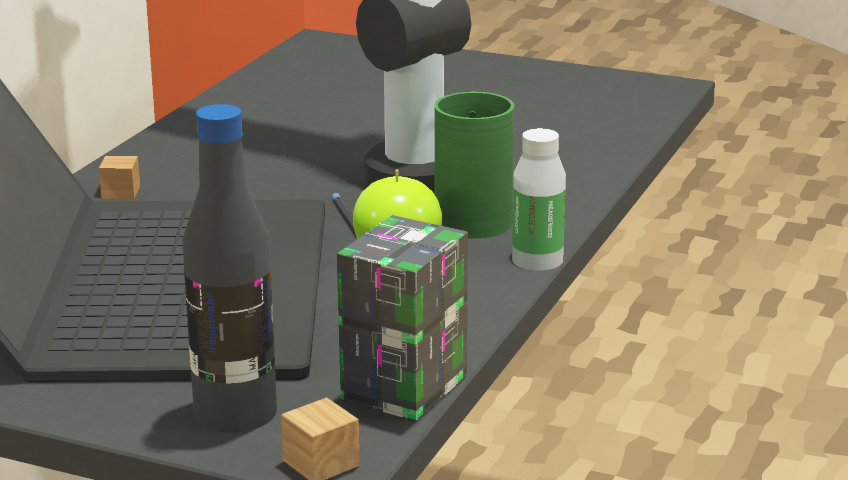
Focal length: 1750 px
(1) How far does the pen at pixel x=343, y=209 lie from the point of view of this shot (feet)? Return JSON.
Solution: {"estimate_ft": 5}
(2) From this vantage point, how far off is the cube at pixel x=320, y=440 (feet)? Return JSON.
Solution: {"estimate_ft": 4}
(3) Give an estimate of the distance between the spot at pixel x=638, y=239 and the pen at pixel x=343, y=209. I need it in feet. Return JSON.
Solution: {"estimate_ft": 6}
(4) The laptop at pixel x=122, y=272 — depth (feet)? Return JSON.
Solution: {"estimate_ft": 5}
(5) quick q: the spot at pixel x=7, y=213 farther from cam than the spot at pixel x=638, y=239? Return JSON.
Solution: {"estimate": false}
